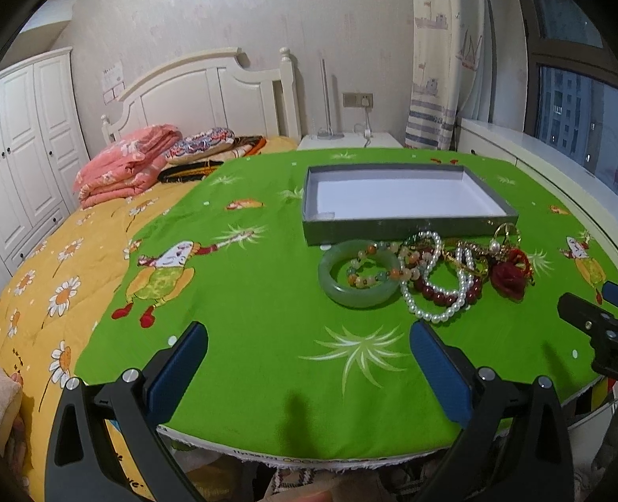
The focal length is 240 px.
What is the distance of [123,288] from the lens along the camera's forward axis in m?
0.253

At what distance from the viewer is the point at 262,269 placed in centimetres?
25.7

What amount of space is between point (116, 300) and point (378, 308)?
0.311 metres

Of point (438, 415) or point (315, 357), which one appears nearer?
point (438, 415)

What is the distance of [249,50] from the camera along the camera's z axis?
103.8cm

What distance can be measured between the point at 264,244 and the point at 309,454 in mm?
228

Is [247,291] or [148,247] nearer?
[247,291]

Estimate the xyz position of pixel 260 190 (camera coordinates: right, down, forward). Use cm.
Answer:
(-8.3, -10.5, 41.0)

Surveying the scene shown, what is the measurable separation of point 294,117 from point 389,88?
23.27 inches

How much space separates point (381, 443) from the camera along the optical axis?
117 mm

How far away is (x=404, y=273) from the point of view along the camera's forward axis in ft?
0.693

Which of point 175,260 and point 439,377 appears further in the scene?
point 175,260

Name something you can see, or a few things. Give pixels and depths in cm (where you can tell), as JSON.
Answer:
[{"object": "green cloth", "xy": [251, 304], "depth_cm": 22.3}, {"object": "pearl strand", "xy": [436, 288]}, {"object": "pale green bangle", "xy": [359, 278]}]

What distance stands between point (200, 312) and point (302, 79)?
1405 millimetres

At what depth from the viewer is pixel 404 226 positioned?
25.5cm

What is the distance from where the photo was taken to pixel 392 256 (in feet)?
0.744

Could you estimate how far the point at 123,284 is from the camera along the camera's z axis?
258 millimetres

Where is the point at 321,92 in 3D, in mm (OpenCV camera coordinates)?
(74, -917, 1197)
